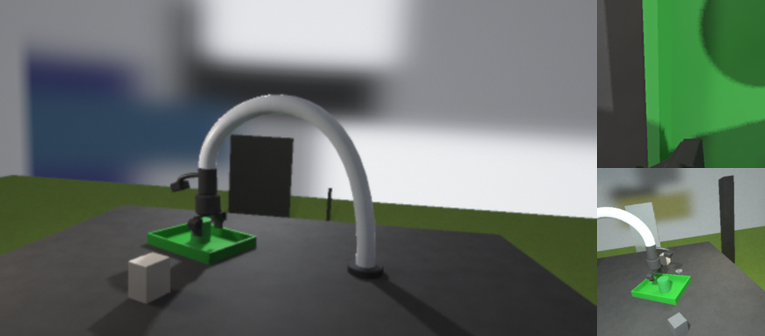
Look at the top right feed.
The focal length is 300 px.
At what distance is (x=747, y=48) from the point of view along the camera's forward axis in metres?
0.16

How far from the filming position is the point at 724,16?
6.07 inches

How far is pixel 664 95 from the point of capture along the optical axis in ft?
0.52

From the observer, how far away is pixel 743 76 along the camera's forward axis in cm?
16.4

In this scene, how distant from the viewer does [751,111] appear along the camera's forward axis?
0.17 metres

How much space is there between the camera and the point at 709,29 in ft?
0.52

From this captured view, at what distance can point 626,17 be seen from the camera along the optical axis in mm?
169

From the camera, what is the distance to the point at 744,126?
0.17 meters

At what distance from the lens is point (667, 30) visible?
0.505ft
